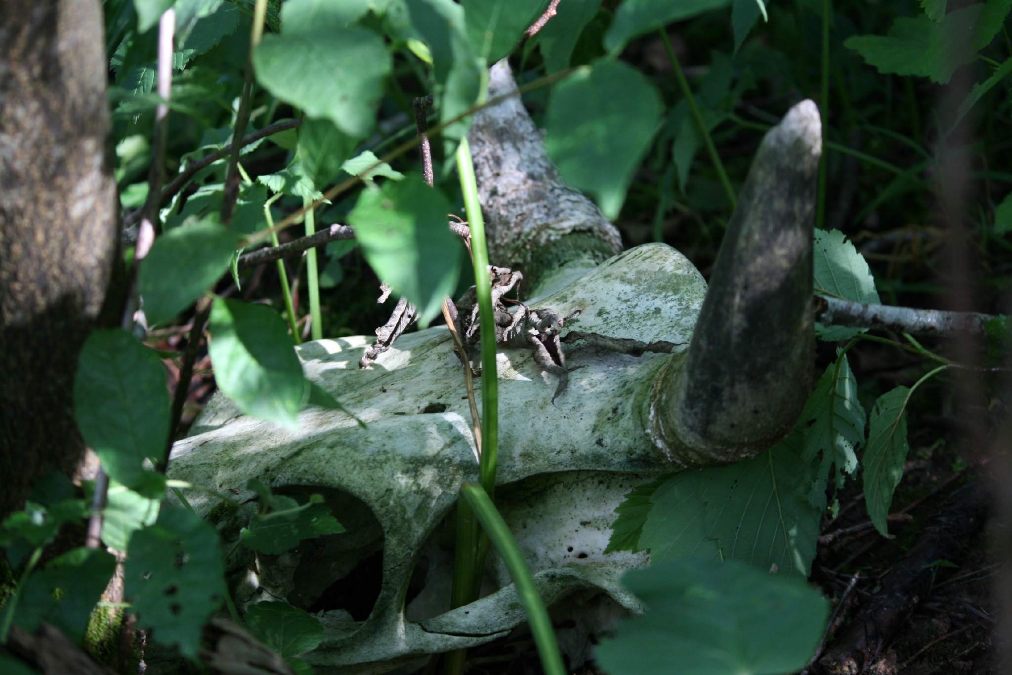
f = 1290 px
the green leaf @ <739, 512> camera range (cm): 57.0
